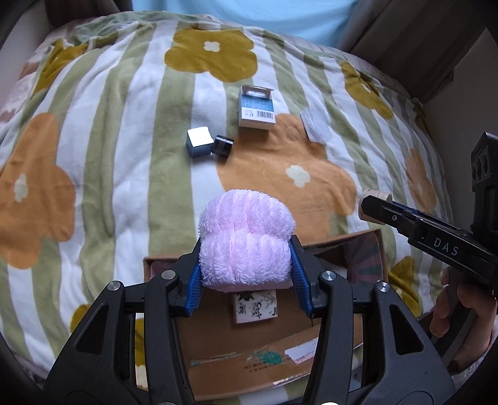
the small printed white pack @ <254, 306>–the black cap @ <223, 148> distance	10 inches
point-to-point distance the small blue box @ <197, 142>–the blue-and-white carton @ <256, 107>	5 inches
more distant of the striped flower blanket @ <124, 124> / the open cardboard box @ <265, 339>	The striped flower blanket
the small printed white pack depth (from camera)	9 inches
